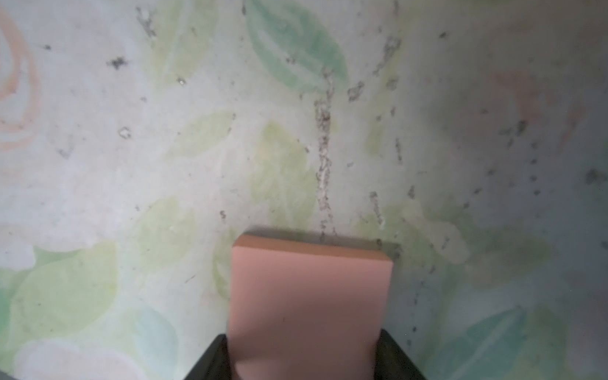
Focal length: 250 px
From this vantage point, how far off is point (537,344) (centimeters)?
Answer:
Roughly 9.3 centimeters
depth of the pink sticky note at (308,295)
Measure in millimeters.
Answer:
Roughly 78 millimeters
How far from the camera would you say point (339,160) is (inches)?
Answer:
Roughly 3.3 inches
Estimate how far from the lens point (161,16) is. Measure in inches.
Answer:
Roughly 3.0 inches
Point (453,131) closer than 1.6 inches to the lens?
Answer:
No
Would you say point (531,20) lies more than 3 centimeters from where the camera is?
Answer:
Yes
